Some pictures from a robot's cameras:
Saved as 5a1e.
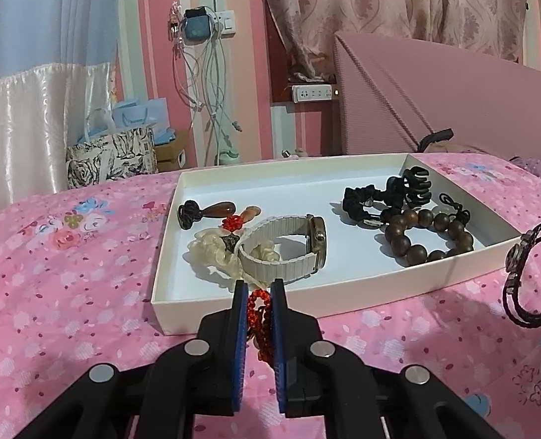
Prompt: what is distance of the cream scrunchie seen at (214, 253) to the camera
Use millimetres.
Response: About 227 mm

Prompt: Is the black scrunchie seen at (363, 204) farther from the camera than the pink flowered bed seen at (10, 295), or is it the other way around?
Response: The black scrunchie

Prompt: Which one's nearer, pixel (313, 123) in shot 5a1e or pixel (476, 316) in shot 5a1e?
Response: Pixel (476, 316) in shot 5a1e

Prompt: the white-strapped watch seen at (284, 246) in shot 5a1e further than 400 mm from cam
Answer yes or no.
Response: No

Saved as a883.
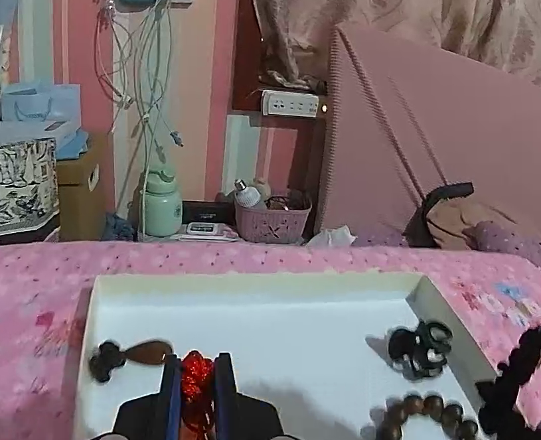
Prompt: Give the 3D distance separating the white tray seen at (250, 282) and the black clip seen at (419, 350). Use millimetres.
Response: About 160 mm

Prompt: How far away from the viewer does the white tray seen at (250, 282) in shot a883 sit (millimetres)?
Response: About 361 mm

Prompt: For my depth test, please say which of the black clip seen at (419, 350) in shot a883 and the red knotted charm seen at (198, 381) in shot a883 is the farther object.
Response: The black clip

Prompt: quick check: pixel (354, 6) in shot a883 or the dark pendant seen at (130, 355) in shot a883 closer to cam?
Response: The dark pendant seen at (130, 355) in shot a883

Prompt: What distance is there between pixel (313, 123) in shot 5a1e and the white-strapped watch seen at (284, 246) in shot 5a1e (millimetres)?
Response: About 929 mm

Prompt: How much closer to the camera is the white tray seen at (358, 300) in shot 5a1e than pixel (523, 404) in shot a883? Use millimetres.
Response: 91 mm

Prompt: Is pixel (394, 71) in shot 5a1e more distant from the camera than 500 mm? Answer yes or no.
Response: Yes

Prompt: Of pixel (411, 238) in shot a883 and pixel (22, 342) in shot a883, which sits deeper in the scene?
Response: Pixel (411, 238) in shot a883

